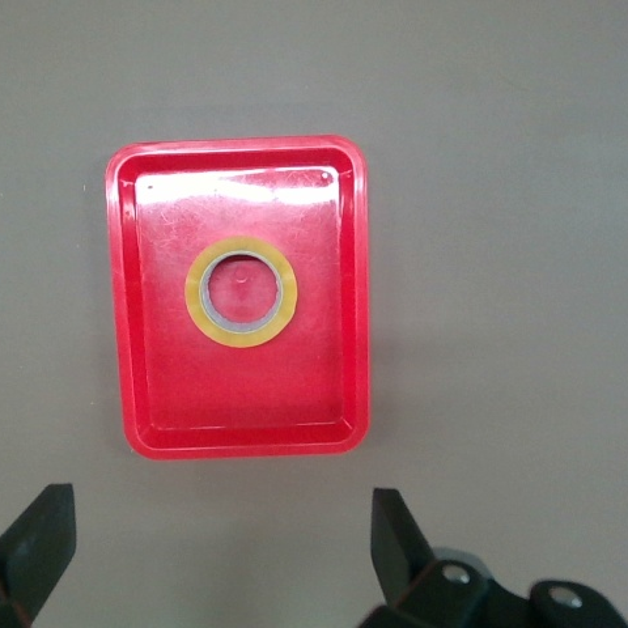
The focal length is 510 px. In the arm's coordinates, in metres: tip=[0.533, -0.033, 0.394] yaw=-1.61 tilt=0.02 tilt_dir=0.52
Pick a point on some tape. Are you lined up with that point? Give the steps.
Tape: pixel (236, 334)
Going straight down, the gripper lands at: (250, 341)
Error right in the image ~ -0.014 m
Error up in the image ~ 0.006 m
Image right, in the arm's axes = (cos(yaw), sin(yaw)) = (cos(-1.61), sin(-1.61)) = (-0.039, -0.999)
Image up, in the arm's axes = (-sin(yaw), cos(yaw)) = (0.999, -0.039)
Move = error right * image right + error up * image up = -0.014 * (-0.039, -0.999) + 0.006 * (0.999, -0.039) = (0.007, 0.014) m
Goal = tip + move = (0.533, -0.033) + (0.007, 0.014) = (0.540, -0.019) m
Length of the move = sqrt(0.007**2 + 0.014**2) = 0.016 m
Lined up (within 0.02 m)? 0.016 < 0.02, so yes
